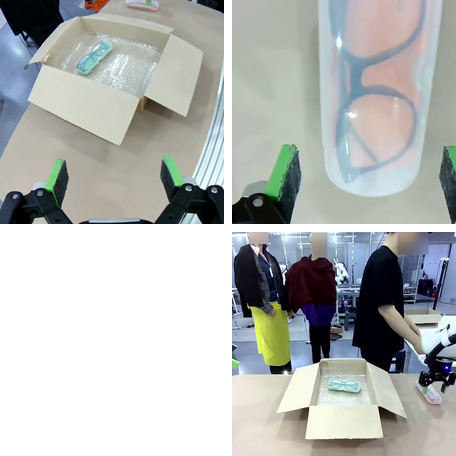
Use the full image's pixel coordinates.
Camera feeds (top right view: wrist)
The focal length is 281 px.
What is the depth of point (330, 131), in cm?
17.6
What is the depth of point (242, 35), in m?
0.161
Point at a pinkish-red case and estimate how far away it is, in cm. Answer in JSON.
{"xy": [379, 47], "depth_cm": 14.9}
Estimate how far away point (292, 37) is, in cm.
16.3
